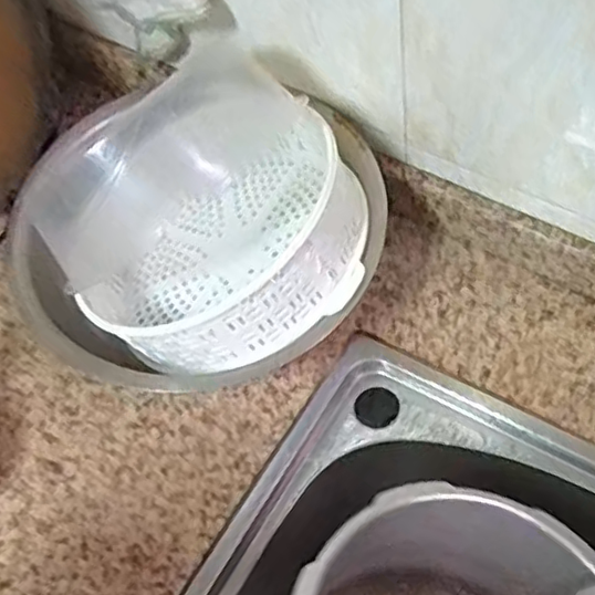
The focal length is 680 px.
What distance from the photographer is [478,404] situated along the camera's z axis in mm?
552

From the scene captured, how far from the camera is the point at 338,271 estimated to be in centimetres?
52.9

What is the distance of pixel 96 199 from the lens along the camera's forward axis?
586 millimetres

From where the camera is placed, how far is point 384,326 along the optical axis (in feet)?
1.985

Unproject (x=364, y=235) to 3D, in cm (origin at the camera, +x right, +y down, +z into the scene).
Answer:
(5.5, -4.7, 55.5)

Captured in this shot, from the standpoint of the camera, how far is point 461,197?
0.599 metres

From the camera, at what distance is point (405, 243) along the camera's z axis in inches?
25.43

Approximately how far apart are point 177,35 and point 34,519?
43.4 centimetres

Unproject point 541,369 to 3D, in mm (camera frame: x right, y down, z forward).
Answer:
(207, 60, 555)

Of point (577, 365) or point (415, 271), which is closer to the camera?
point (577, 365)

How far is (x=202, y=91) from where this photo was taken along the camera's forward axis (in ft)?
2.032

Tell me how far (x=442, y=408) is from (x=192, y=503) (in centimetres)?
21.8

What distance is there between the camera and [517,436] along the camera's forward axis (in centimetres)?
53.3

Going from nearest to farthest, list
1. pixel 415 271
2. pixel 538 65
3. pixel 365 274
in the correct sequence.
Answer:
pixel 538 65 < pixel 365 274 < pixel 415 271

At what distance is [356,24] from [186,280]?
242 millimetres

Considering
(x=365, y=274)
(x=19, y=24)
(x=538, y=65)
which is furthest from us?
(x=19, y=24)

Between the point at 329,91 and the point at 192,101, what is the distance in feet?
0.372

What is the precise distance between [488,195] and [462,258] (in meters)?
0.061

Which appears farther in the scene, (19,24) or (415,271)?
(19,24)

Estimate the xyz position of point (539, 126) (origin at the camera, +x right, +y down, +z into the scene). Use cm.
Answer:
(18.0, -12.4, 51.3)

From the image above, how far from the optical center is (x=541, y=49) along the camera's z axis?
0.463 m

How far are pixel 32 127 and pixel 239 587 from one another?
0.508m

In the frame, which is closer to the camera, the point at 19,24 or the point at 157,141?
the point at 157,141
